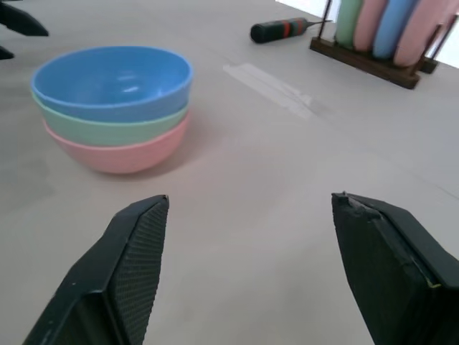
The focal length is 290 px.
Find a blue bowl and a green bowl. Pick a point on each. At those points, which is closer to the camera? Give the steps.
Blue bowl: pixel (112, 96), depth ≈ 30.1 cm
Green bowl: pixel (91, 133), depth ≈ 22.2 cm
Compare the depths: 22.2 < 30.1
Closer to the camera: green bowl
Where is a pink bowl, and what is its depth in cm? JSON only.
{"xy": [131, 158], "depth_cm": 24.3}
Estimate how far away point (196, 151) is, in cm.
30.7
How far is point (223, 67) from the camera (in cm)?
46.2
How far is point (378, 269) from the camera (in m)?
0.07
